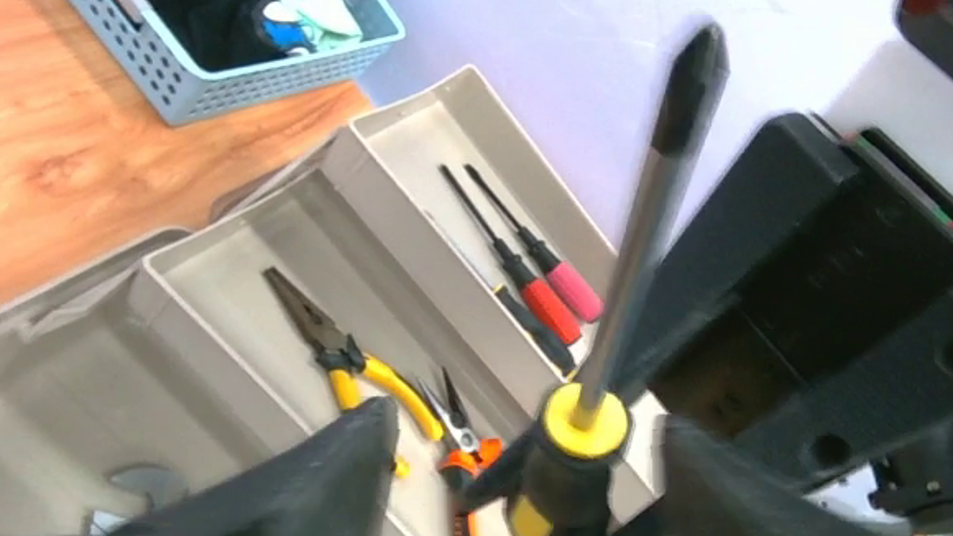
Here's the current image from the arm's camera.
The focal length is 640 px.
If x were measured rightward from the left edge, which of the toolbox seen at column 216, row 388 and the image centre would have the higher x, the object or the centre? The centre
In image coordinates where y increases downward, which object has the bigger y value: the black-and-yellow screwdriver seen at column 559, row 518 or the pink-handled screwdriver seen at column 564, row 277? The black-and-yellow screwdriver
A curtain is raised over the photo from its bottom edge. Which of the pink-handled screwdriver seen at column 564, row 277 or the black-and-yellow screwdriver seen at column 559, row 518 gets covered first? The black-and-yellow screwdriver
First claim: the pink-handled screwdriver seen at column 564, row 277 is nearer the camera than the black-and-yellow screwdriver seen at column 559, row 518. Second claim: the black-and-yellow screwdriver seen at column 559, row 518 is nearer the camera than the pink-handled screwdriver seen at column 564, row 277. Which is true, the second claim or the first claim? The second claim
